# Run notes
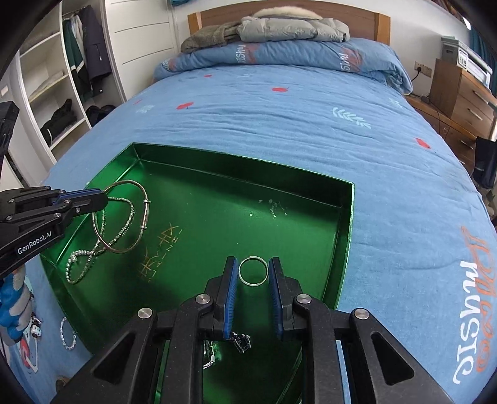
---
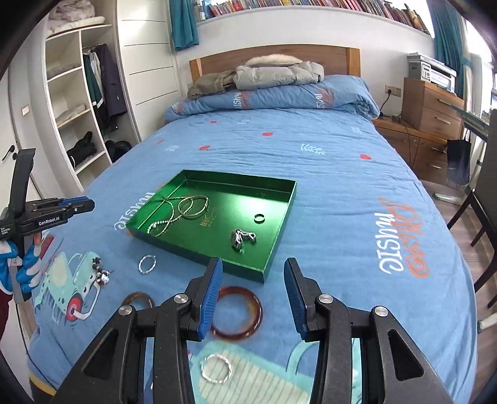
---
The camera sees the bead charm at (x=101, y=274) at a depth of twenty-eight centimetres.
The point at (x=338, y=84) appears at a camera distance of ninety-seven centimetres.
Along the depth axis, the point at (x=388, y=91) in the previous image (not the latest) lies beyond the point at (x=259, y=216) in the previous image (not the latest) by thirty-nine centimetres.
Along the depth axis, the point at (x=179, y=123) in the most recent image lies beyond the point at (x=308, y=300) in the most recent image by one hundred seven centimetres.
